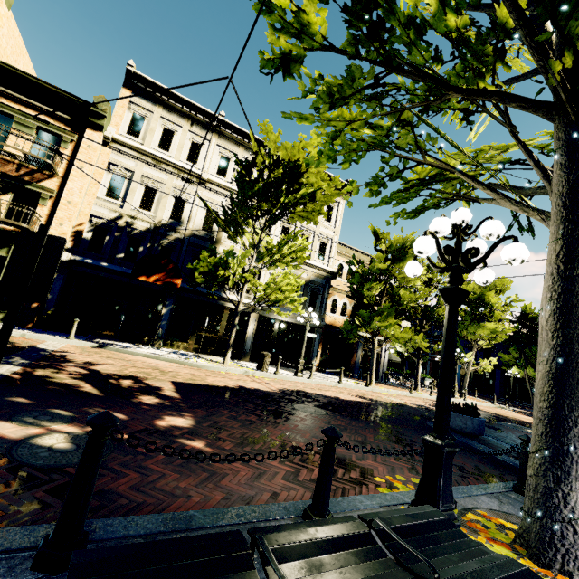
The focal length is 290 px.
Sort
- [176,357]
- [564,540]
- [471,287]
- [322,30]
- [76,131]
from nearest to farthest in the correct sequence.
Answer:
[564,540], [322,30], [176,357], [76,131], [471,287]

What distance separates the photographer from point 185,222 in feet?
55.7

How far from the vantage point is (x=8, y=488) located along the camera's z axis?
2586mm

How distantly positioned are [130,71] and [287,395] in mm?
18258

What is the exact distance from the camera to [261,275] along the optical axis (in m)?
18.5

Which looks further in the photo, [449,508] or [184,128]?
[184,128]

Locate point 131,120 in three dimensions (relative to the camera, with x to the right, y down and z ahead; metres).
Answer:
(-8.70, -9.30, 15.96)

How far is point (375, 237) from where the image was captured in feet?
63.9

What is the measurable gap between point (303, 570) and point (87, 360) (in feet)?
32.8

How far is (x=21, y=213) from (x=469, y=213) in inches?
687

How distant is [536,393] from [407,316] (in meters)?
19.2

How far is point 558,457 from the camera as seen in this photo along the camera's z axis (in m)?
2.89

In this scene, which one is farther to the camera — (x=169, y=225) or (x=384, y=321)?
(x=384, y=321)

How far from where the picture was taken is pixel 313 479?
155 inches

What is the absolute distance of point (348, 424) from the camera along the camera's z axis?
293 inches

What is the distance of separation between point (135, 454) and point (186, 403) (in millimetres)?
2872

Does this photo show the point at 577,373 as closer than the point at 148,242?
Yes

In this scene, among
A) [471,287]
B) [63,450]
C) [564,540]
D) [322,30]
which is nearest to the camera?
[564,540]

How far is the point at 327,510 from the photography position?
2709 mm

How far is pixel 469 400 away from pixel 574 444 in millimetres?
23626

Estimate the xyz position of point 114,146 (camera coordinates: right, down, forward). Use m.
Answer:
(-9.22, -7.55, 15.25)

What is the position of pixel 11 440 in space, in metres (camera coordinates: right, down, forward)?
(-3.28, 1.77, 3.41)

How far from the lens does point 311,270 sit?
20.4 metres
